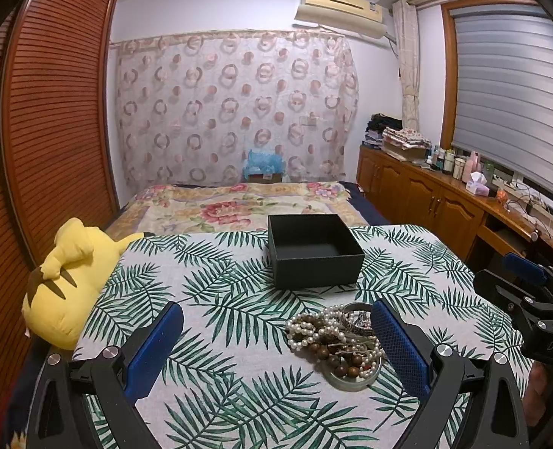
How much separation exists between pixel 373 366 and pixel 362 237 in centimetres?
29.1

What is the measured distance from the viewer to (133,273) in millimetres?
334

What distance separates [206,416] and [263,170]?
6.665ft

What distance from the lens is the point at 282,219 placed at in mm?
407

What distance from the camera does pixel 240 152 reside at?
2086 mm

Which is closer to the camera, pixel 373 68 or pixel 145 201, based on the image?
pixel 145 201

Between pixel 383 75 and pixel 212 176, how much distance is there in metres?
2.028

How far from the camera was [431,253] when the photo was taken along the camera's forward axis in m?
0.409

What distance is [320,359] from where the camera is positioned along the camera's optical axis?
0.214m

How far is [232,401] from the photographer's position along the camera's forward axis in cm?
17.7

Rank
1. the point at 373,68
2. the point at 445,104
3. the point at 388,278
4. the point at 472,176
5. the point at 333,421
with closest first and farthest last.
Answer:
the point at 333,421 → the point at 388,278 → the point at 472,176 → the point at 445,104 → the point at 373,68

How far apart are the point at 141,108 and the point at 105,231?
145.5cm

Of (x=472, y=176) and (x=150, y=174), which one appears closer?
(x=472, y=176)

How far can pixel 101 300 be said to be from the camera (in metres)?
0.269

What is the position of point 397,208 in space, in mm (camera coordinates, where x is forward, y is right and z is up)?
(1726, 991, 140)

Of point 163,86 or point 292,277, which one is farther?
point 163,86

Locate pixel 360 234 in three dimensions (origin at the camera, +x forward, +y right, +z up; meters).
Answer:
(0.468, 0.177, -0.020)

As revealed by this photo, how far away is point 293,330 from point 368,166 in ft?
7.164

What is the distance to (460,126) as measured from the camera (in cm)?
135.8

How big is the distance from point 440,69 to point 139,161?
291.9 cm

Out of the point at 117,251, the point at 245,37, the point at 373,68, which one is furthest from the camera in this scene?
the point at 373,68

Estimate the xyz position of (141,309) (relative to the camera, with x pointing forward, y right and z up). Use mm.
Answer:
(271, -189, -116)

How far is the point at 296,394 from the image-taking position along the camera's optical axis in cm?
18.8
